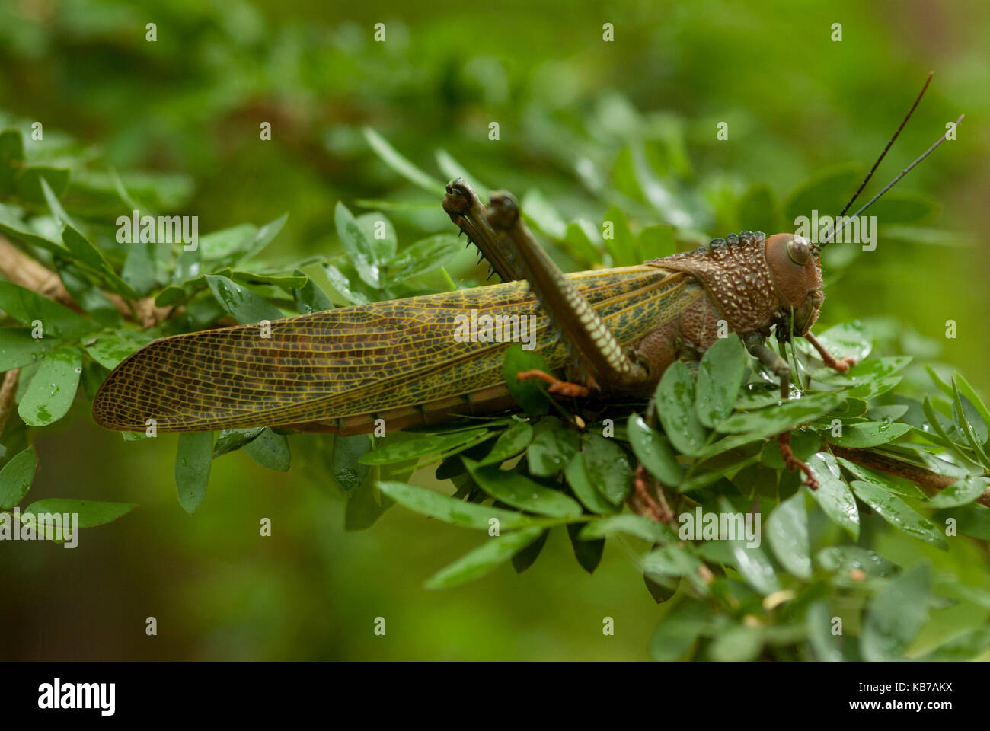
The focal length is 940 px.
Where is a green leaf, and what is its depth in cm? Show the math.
Pixel: (451, 508)
Opposite edges: (378, 488), (528, 524)
Size in pixels = √((528 − 378)² + (524 − 488)²) = 154 px
True size ≈ 2.1 cm
Depth = focal length × true size / size in pixels = 940 × 2.1 / 154 = 12.8 cm
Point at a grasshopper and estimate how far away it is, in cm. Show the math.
Pixel: (461, 371)
Opposite edges: (93, 401), (943, 140)
Size in pixels = √((943 − 93)² + (401 − 140)²) = 889 px
True size ≈ 15.4 cm
Depth = focal length × true size / size in pixels = 940 × 15.4 / 889 = 16.3 cm
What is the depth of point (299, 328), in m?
0.162
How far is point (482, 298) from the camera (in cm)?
16.9
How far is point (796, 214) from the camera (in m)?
0.222
